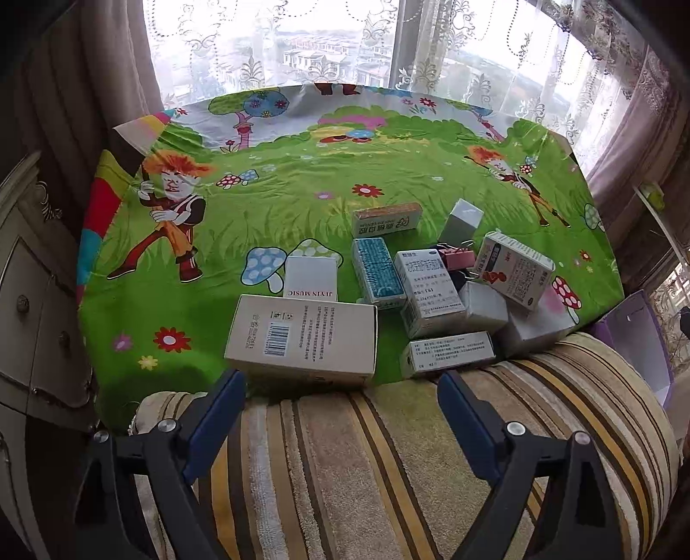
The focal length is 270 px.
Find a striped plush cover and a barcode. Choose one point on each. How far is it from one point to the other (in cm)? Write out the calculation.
Striped plush cover: at (355, 475), depth ≈ 11.4 cm
Barcode: at (279, 331), depth ≈ 16.9 cm
Gap in the image plane ≈ 8.4 cm
Depth gap = 16.9 - 11.4 = 5.5 cm
Straight-line distance = √(gap in the image plane² + depth gap²) = √(8.4² + 5.5²) = 10.0 cm
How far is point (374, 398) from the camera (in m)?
0.166
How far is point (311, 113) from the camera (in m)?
0.474
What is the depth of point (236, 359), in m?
0.156
